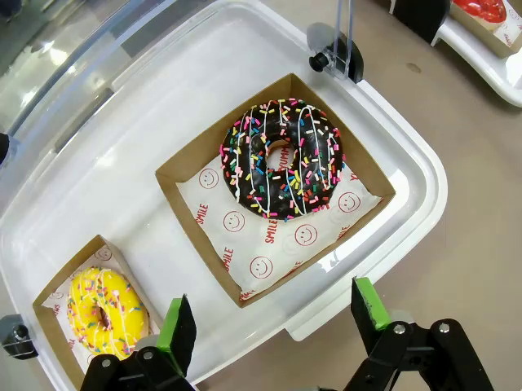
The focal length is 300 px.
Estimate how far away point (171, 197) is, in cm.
23.2
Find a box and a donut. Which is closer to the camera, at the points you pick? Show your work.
Box: at (201, 150), depth: about 23.9 cm
Donut: at (292, 191), depth: about 20.5 cm
Comparison: 20.5 < 23.9
Answer: donut
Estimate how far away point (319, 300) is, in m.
0.207
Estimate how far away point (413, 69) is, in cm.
24.6
